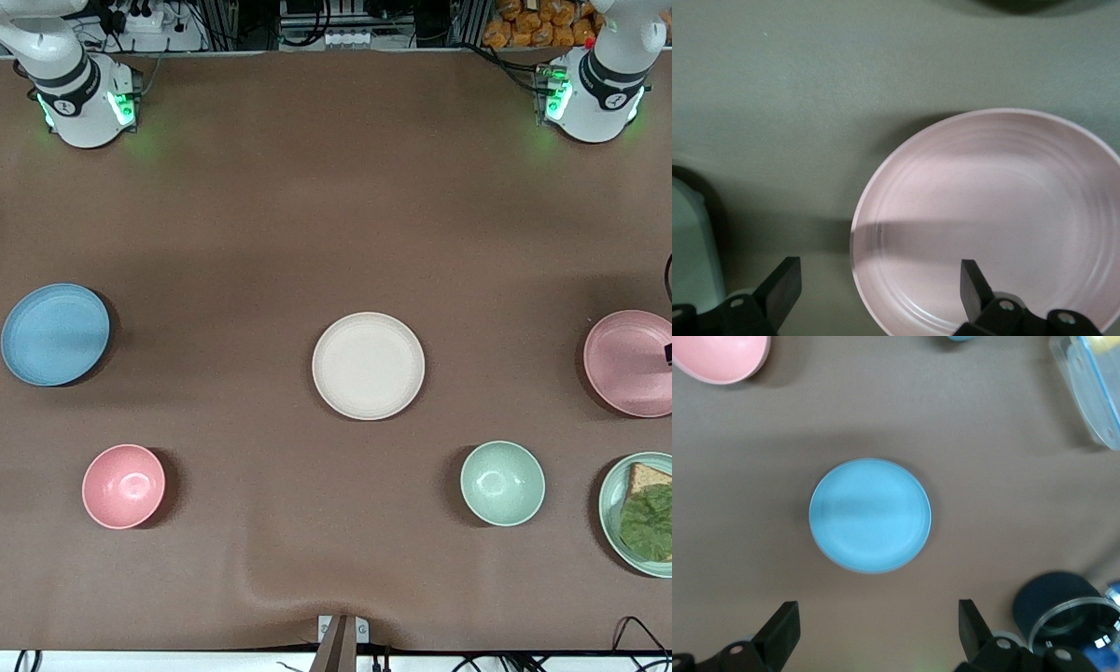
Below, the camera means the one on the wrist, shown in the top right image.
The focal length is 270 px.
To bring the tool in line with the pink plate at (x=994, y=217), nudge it right.
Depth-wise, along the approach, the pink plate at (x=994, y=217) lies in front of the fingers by 4.1 cm.
